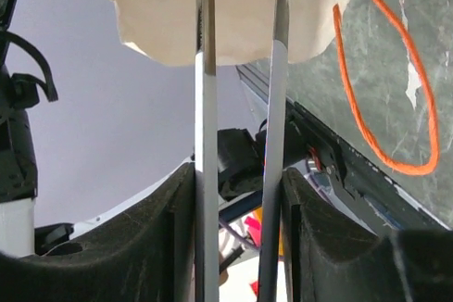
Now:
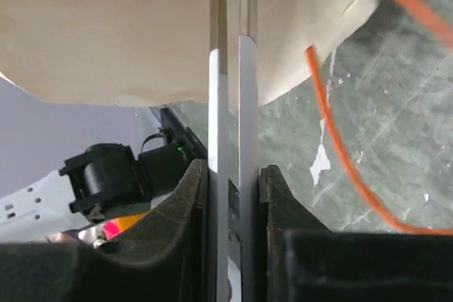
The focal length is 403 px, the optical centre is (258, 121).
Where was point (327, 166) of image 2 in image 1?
[420, 82]
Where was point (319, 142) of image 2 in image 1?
[406, 61]
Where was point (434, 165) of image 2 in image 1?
out of view
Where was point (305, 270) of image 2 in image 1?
on the gripper
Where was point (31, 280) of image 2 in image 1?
on the gripper
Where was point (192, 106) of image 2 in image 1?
[294, 79]
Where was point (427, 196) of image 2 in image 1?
out of view
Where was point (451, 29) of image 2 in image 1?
out of view
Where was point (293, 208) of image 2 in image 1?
on the gripper
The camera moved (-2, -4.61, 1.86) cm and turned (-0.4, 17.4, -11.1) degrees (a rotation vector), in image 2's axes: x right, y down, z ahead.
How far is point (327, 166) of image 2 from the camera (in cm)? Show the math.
Same point in image 1: (420, 82)
Lens distortion: small
Corrected for the turn = (420, 82) rotated by (0.4, -17.4, 11.1) degrees = (295, 100)
Parallax in y = 100 − 166 = -66 px
Pixels from centre = 100 − 121 = -21 px
Depth = (focal length × move down − pixels from centre × move ahead) / parallax = (403 × (-4.61) − (-21) × 1.86) / (-66) = (-1857.83 − (-39.06)) / (-66) = -1818.77 / (-66) = 27.6 cm
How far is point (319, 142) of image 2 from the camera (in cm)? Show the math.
Same point in image 1: (406, 61)
Lens distortion: small
Corrected for the turn = (406, 61) rotated by (0.4, -17.4, 11.1) degrees = (287, 78)
Parallax in y = 78 − 142 = -64 px
Pixels from centre = 78 − 121 = -43 px
Depth = (focal length × move down − pixels from centre × move ahead) / parallax = (403 × (-4.61) − (-43) × 1.86) / (-64) = (-1857.83 − (-79.98)) / (-64) = -1777.85 / (-64) = 27.8 cm
